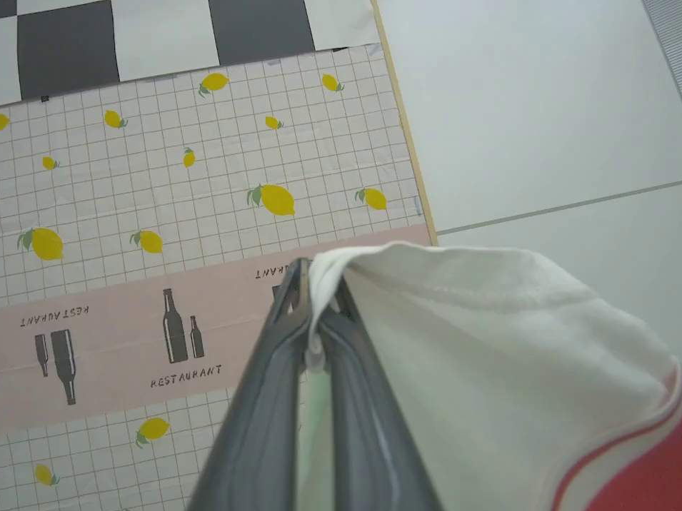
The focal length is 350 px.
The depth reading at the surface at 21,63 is 32 inches.
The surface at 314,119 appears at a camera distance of 37 inches.
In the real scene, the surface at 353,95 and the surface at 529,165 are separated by 24 inches, point to point.
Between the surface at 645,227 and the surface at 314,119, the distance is 45 inches.
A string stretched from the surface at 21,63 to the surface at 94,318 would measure 29 inches.
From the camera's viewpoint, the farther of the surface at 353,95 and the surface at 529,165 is the surface at 529,165.
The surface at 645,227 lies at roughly 48 inches from the camera.
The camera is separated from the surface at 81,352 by 31 inches.
